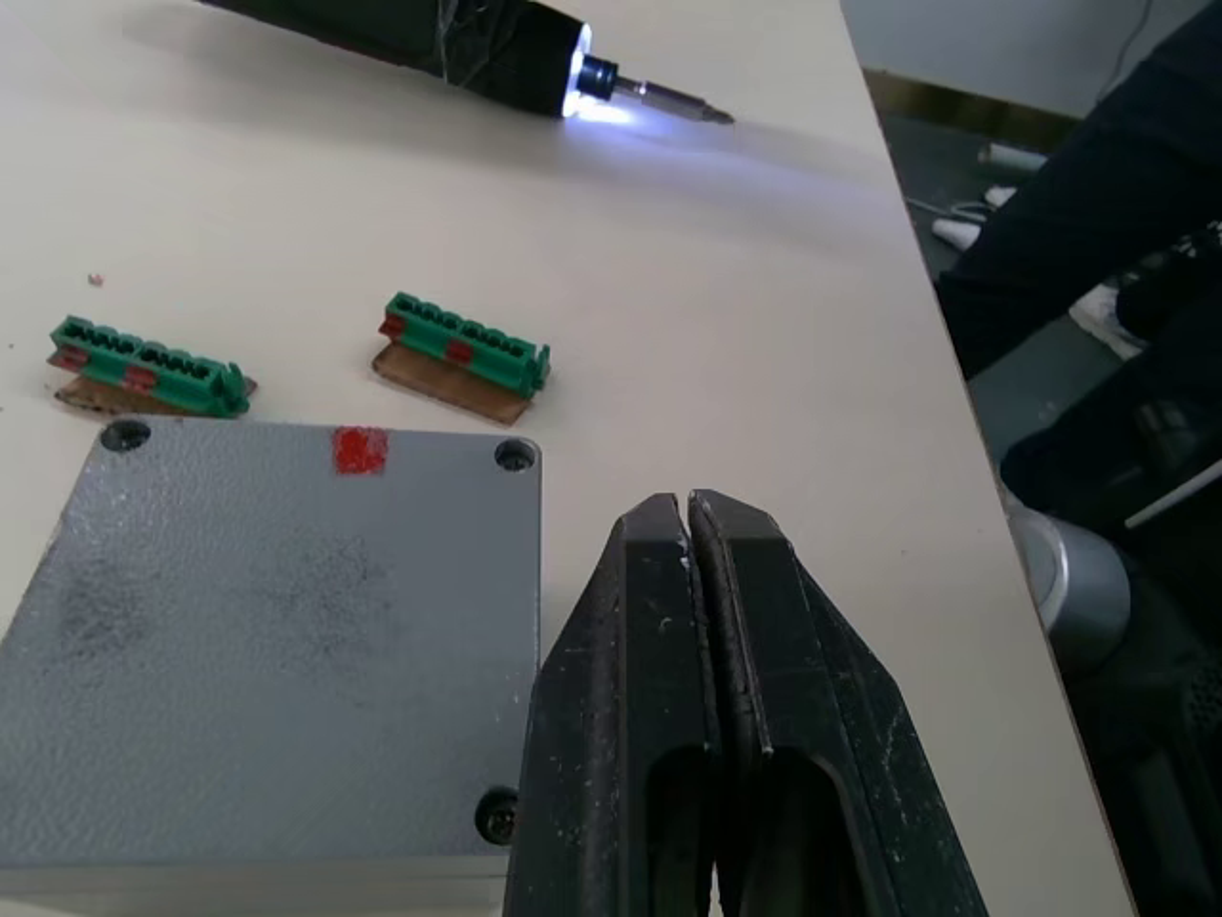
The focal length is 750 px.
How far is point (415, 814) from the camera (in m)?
0.091
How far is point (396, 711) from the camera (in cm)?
10.0
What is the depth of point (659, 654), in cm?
6.4
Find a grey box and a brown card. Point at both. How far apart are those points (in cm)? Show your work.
Grey box: at (270, 650), depth ≈ 10.2 cm
Brown card: at (405, 367), depth ≈ 20.3 cm
Difference across the image ≈ 5.1 cm
Depth difference = 20.3 - 10.2 = 10.1 cm
Straight-line distance = √(difference across the image² + depth difference²) = √(5.1² + 10.1²) = 11.3 cm
